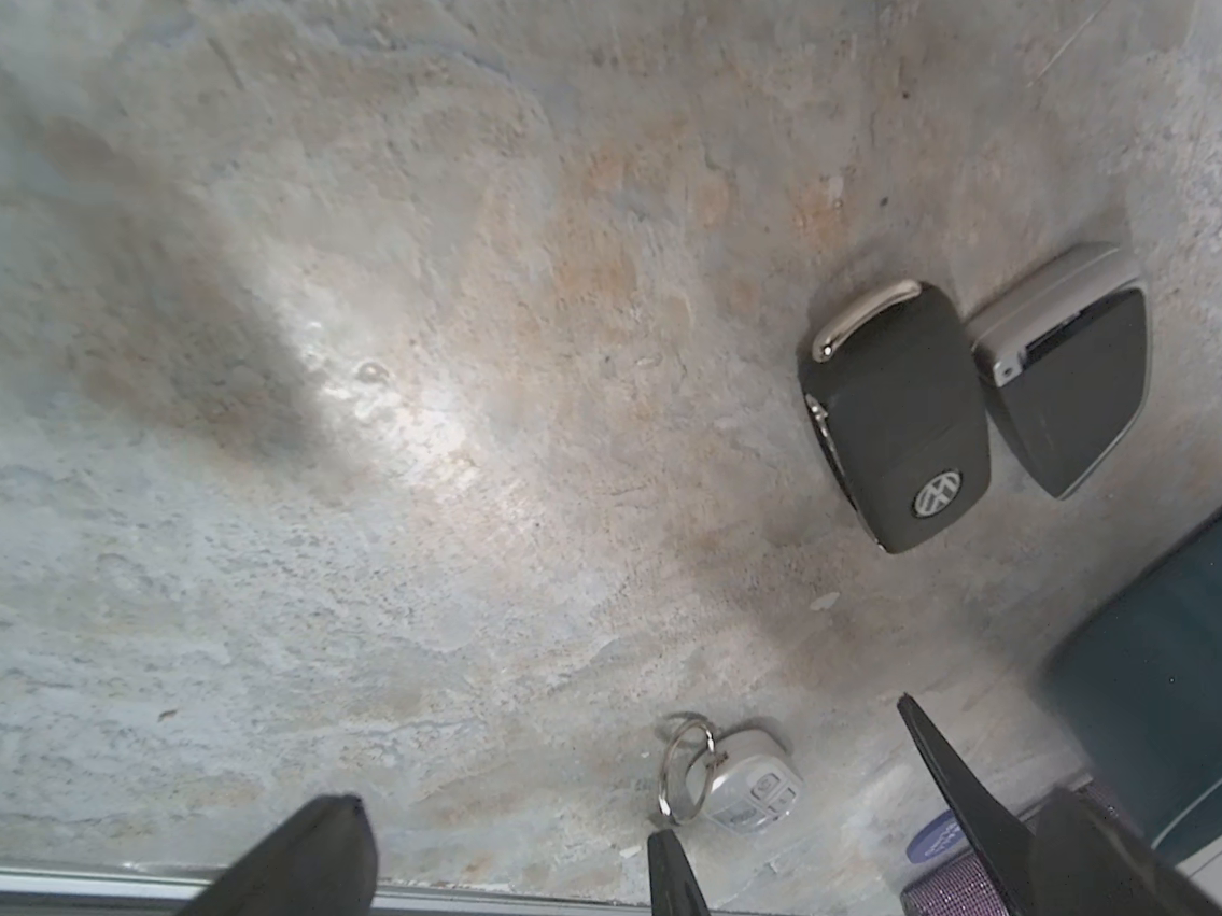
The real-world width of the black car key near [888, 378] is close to 3.4 cm.
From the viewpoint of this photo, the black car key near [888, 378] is 13.3 cm away.
